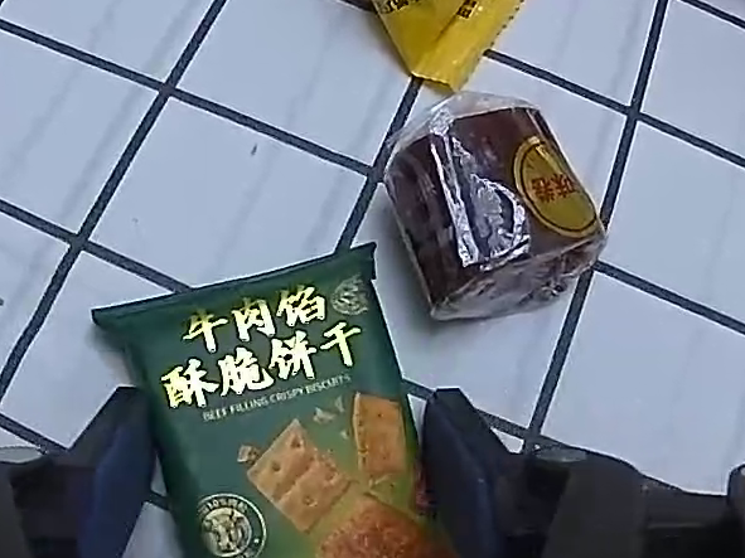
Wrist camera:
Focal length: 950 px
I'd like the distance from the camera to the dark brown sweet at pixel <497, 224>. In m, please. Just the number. 0.163
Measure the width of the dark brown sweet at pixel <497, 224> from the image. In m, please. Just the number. 0.034
